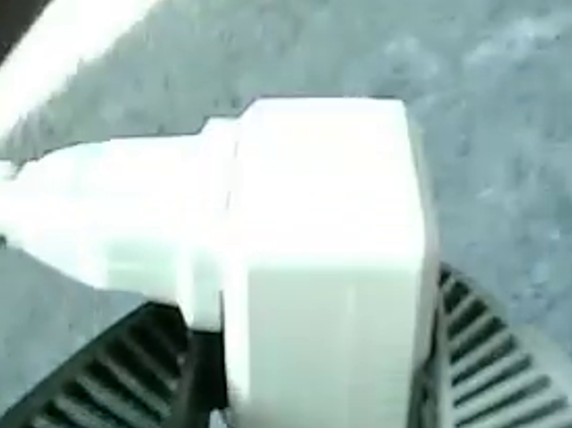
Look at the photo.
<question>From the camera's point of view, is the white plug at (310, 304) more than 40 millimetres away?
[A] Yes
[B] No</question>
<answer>[A] Yes</answer>
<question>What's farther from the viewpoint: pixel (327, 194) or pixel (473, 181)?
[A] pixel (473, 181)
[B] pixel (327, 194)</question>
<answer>[A] pixel (473, 181)</answer>
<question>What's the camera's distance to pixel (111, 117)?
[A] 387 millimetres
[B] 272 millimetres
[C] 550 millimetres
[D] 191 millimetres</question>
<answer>[B] 272 millimetres</answer>
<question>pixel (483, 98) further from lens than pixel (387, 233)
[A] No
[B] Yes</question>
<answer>[B] Yes</answer>
